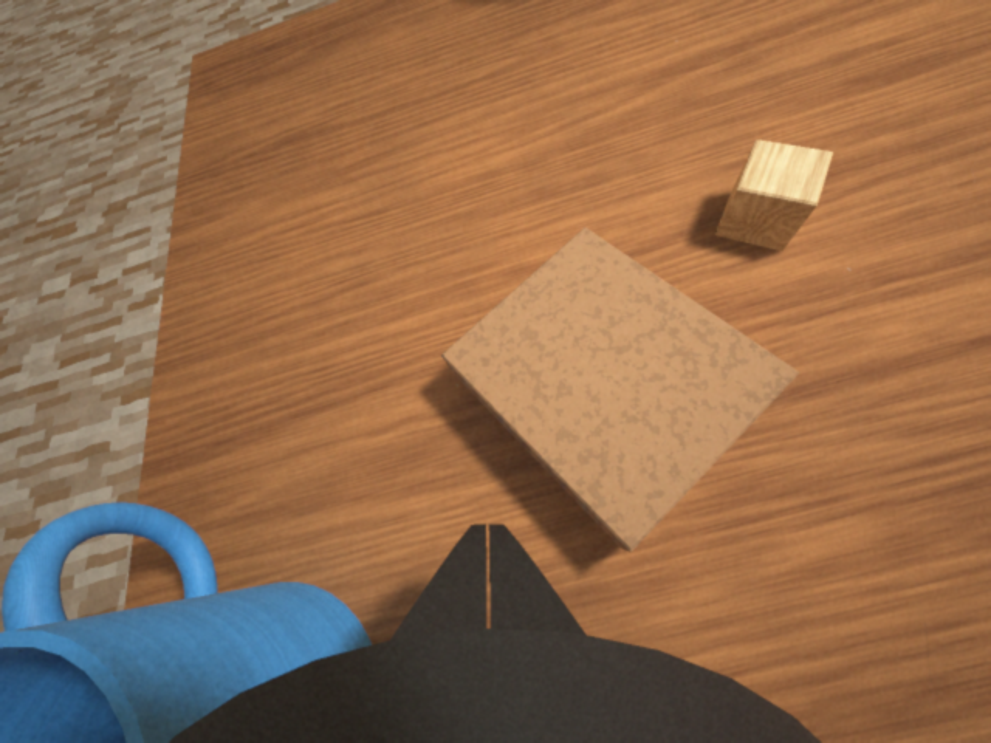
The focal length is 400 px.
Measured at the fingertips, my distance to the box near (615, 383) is 69 mm.
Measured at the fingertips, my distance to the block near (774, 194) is 168 mm.
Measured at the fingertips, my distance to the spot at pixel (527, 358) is 67 mm.
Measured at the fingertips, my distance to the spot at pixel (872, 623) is 130 mm.
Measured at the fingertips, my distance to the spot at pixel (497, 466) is 58 mm.
